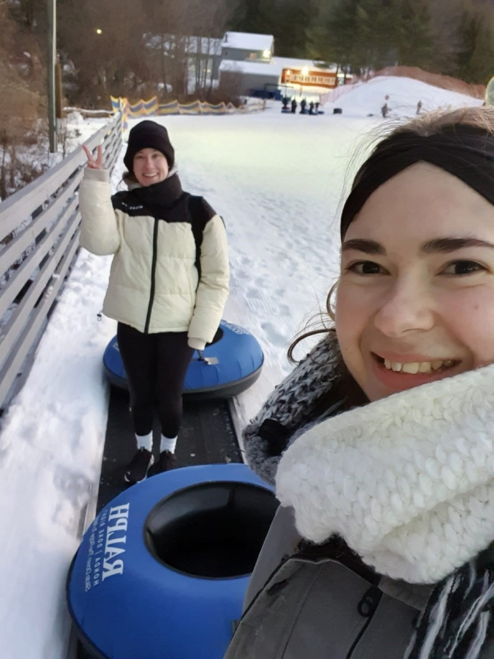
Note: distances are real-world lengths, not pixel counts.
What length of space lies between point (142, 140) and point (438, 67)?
59459 millimetres

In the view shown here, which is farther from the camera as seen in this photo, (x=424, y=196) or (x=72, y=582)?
(x=72, y=582)

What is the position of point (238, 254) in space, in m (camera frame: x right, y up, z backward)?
(-0.11, 0.98, -6.90)

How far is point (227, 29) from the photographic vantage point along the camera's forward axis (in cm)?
7075

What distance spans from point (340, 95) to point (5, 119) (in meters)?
43.3

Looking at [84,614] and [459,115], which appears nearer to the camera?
[459,115]

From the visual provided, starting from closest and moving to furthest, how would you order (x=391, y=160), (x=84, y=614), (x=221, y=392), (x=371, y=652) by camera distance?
(x=371, y=652), (x=391, y=160), (x=84, y=614), (x=221, y=392)

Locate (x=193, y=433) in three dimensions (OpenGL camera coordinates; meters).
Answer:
(-0.34, -0.66, -3.33)

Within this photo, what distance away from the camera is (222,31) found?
54562 millimetres

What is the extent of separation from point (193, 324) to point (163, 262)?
1.08 ft

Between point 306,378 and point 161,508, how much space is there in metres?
1.39

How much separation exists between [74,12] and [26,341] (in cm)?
3460

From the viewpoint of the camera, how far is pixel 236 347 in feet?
12.1

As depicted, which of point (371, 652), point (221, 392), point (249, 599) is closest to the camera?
point (371, 652)

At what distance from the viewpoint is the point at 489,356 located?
27.0 inches

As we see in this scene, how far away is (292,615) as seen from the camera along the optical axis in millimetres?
748

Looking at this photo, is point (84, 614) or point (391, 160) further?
point (84, 614)

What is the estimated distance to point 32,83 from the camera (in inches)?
651

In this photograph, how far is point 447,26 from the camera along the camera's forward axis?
186 feet

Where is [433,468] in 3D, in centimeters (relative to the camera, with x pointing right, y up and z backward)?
(21, -15, -58)

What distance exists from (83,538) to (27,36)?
23377 mm

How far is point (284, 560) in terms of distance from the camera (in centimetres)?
80

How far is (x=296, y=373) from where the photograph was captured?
1.12 metres
